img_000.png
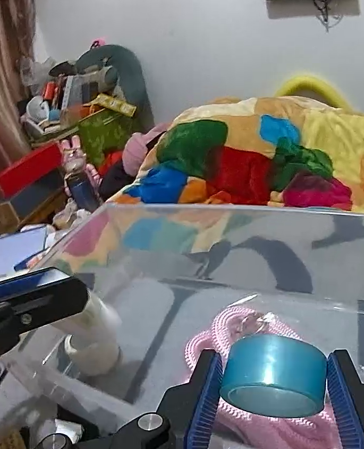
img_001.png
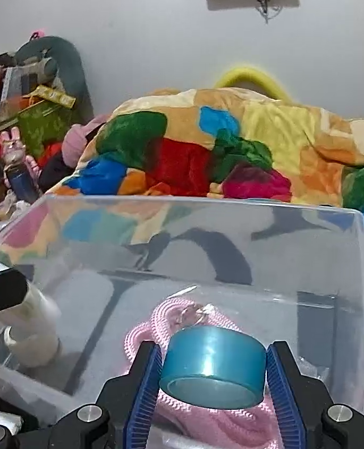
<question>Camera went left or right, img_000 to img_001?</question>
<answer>right</answer>
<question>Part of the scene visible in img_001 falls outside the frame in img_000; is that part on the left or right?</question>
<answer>right</answer>
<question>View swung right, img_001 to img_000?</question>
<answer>no</answer>
